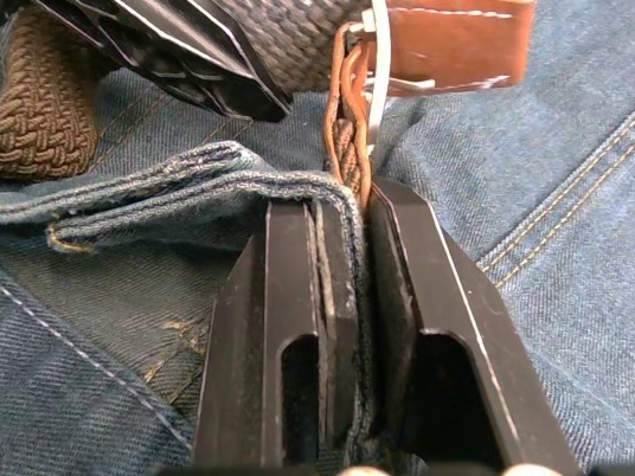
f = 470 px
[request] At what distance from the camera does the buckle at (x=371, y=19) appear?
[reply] 0.090m.
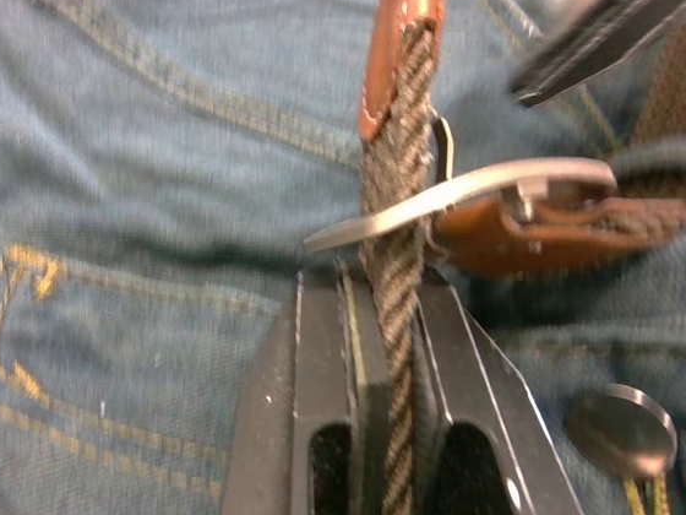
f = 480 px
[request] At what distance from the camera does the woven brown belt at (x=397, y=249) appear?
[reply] 0.068m.
